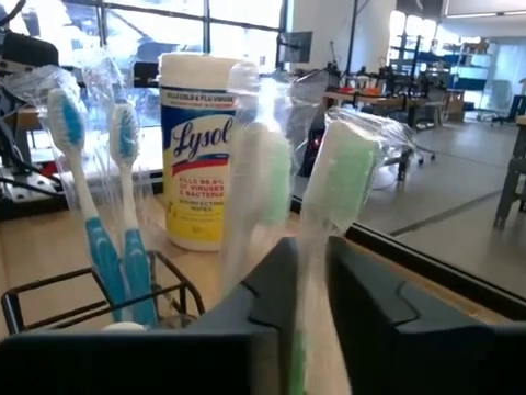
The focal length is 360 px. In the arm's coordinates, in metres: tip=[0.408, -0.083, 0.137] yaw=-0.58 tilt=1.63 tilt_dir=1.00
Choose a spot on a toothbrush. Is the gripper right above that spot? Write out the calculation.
Toothbrush: at (67, 122)
Going straight down, the gripper lands at: (317, 253)
Error right in the image ≈ -0.111 m
Error up in the image ≈ 0.065 m
Image right, in the arm's axes = (cos(yaw), sin(yaw)) = (cos(-0.58), sin(-0.58)) = (0.836, -0.548)
Image up, in the arm's axes = (-sin(yaw), cos(yaw)) = (0.548, 0.836)
Move = error right * image right + error up * image up = -0.111 * (0.836, -0.548) + 0.065 * (0.548, 0.836) = (-0.057, 0.115) m
New position = tip + move = (0.408, -0.083) + (-0.057, 0.115) = (0.351, 0.032) m
Length of the move = sqrt((-0.057)^2 + 0.115^2) = 0.128 m
Lined up (within 0.02 m)? 0.128 >= 0.02, so no
